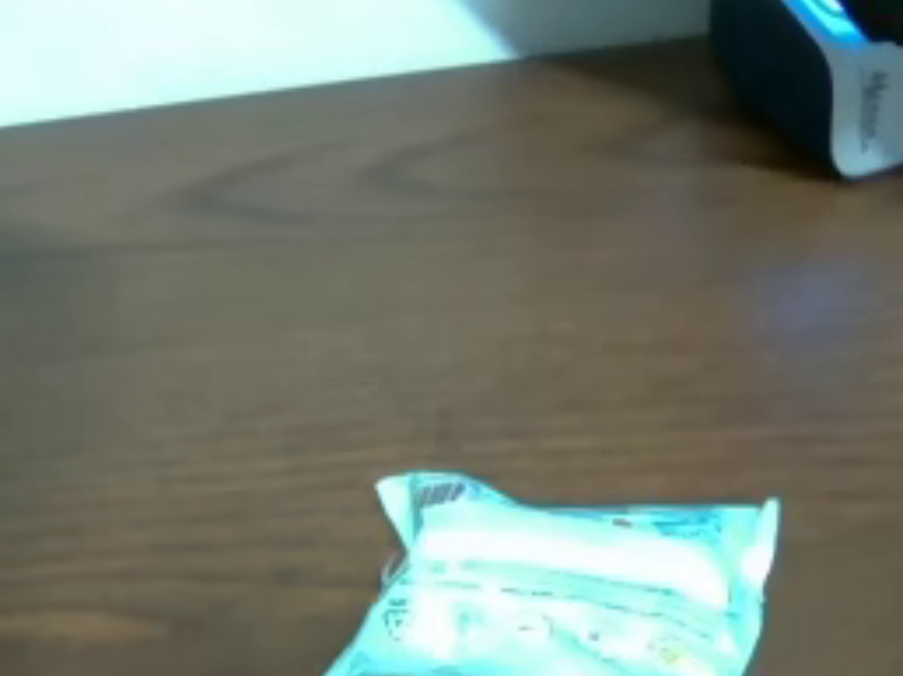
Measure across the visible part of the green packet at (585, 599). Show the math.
Actual span ≈ 10.9 cm
Edges: (385, 582), (761, 614)
Apparent span = √((761 - 385)² + (614 - 582)²) = 377 px
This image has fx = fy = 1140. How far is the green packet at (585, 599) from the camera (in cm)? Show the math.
Distance = focal length · actual span / apparent span = 1140 · 10.9 / 377 = 33.0 cm
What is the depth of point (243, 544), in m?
0.371
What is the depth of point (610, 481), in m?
0.379
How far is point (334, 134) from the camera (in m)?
0.554
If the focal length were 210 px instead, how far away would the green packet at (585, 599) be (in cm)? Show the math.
Distance = focal length · actual span / apparent span = 210 · 10.9 / 377 = 6.1 cm
